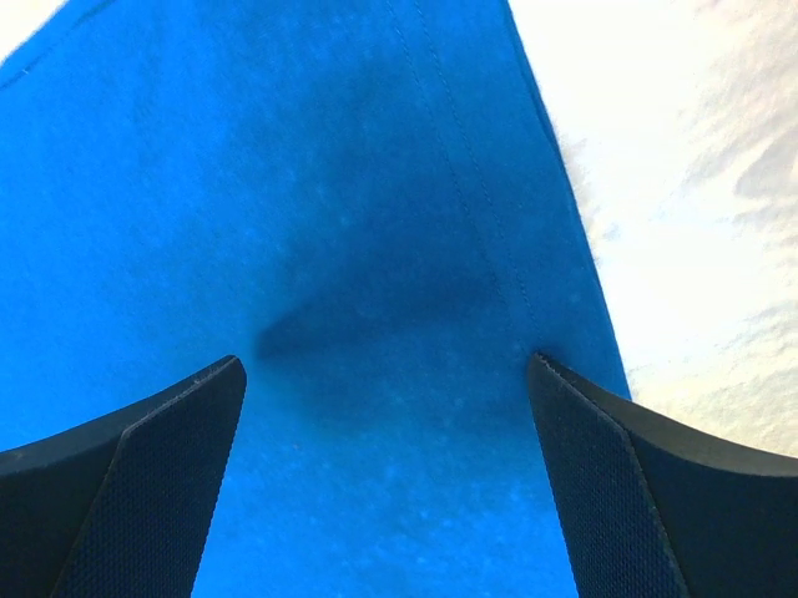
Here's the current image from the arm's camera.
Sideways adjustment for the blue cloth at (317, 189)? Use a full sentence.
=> The left/right displacement of the blue cloth relative to the tool tip is 1.8 centimeters left.
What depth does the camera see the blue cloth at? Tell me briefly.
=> The blue cloth is at a depth of 14.2 centimeters.
